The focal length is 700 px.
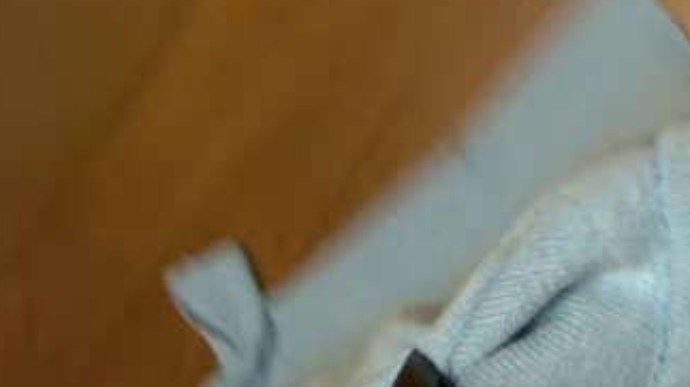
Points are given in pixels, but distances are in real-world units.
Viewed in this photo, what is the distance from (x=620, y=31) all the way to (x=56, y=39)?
0.497 meters

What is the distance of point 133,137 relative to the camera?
77.4 centimetres

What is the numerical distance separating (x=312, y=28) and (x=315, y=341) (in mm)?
275

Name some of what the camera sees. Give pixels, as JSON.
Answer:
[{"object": "shirt", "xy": [682, 293]}]

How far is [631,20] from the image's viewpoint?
17.86 inches

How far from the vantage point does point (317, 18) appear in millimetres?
626

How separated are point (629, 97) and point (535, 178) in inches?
3.56

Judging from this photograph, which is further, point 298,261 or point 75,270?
point 75,270

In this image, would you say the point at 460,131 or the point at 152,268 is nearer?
the point at 460,131

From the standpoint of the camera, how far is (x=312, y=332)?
2.053 ft

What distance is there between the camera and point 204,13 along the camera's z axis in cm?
71.5

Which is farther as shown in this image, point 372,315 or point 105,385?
point 105,385

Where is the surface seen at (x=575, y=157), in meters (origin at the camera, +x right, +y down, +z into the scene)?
(0.166, -0.026, 0.480)

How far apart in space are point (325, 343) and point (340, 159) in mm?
157

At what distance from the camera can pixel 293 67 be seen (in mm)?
642

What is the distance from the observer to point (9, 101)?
2.274 ft

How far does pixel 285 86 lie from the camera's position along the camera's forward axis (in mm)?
648

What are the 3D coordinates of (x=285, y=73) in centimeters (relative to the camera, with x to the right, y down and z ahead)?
(-5.3, -11.1, 64.9)
